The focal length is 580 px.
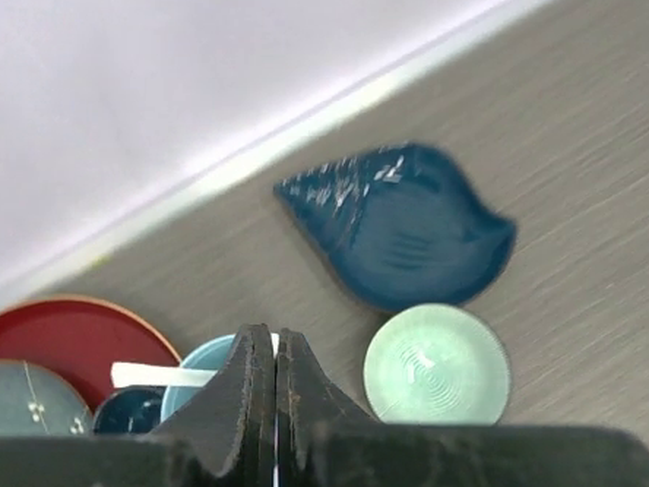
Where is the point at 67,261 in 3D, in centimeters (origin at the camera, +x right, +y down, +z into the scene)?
(-26.3, 1.8, 57.1)

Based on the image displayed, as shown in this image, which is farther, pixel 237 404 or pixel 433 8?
pixel 433 8

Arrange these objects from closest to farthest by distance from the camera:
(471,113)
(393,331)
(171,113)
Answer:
(393,331), (171,113), (471,113)

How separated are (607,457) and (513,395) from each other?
0.49 meters

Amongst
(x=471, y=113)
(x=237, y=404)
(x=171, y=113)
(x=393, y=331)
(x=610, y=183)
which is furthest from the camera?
(x=471, y=113)

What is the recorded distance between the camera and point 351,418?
85mm

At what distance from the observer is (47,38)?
1.219 feet

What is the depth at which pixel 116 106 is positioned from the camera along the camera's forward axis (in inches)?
17.96

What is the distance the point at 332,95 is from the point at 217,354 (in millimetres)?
336

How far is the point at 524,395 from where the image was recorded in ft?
1.60

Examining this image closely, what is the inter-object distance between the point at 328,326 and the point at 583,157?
288 millimetres

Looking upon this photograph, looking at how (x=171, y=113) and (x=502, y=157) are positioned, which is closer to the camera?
(x=171, y=113)

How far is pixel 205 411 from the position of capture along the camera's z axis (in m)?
0.09

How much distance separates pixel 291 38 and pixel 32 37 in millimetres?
217

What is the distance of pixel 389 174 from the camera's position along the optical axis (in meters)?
0.54

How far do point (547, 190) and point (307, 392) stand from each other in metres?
0.50

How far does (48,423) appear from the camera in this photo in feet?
1.61

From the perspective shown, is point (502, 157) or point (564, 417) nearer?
point (564, 417)

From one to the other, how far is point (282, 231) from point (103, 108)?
0.20m

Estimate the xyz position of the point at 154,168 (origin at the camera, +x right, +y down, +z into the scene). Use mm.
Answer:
(-166, -72, 551)

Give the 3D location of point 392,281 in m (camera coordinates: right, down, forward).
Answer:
(0.059, 0.034, 0.506)

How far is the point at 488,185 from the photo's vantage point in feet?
1.81

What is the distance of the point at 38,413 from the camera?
495 millimetres
